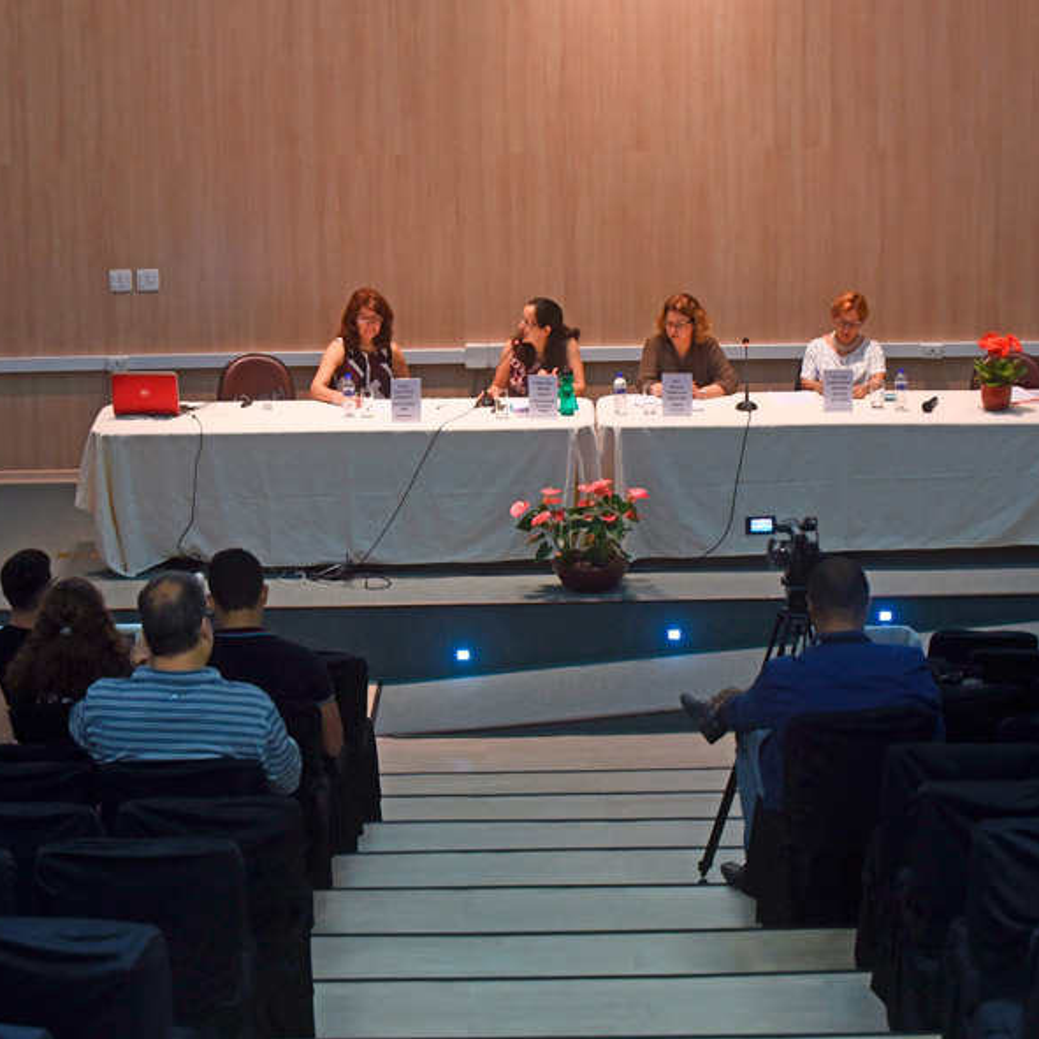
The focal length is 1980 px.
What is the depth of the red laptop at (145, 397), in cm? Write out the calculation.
Edge pixels: (111, 394), (179, 393)
True size ≈ 28.1 cm
Size in the image = sqrt((179 - 111)^2 + (394 - 393)^2) = 68 px
Distance from the camera = focal length * true size / size in the image = 1980 * 28.1 / 68 = 818.2 cm
